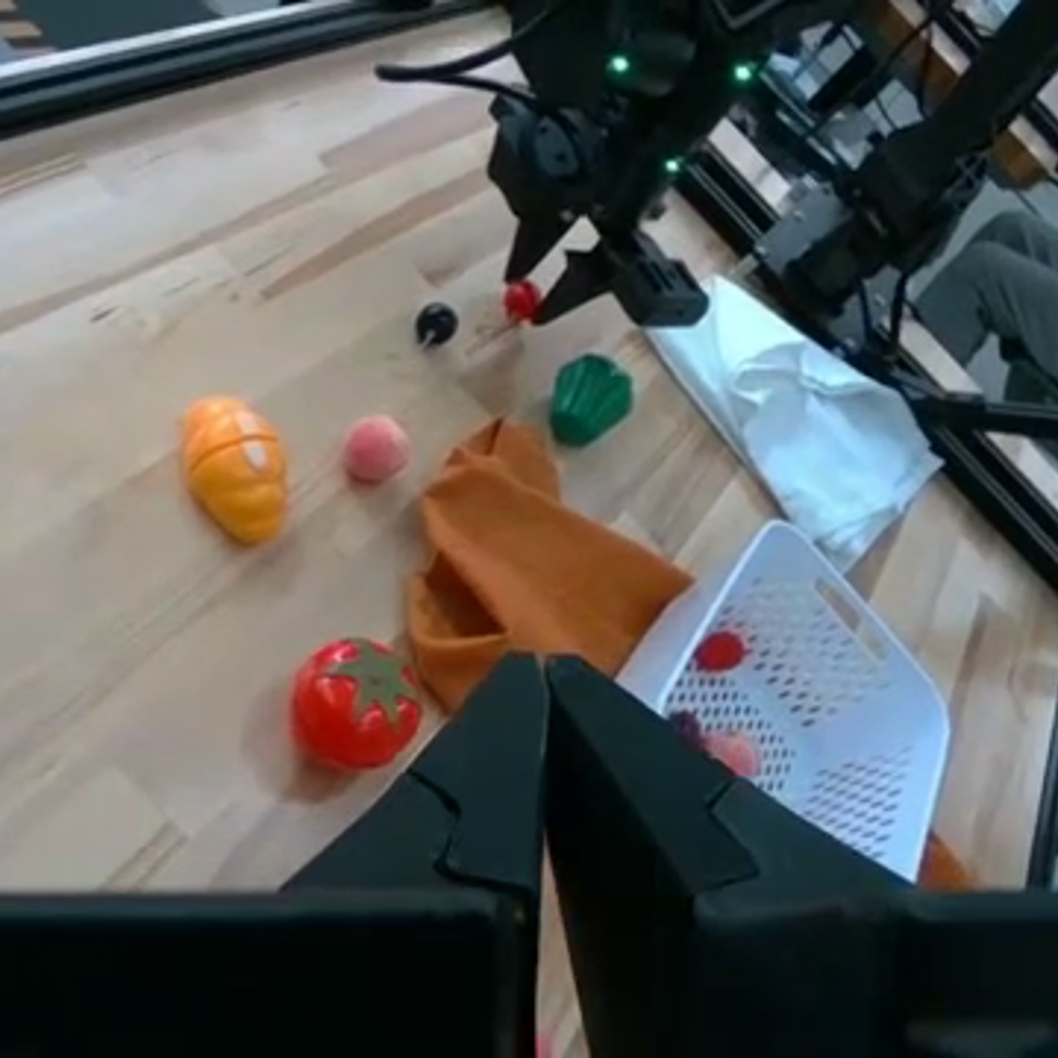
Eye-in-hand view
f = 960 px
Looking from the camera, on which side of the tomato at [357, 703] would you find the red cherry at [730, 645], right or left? Right
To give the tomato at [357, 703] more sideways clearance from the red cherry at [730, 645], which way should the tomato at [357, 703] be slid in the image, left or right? Left
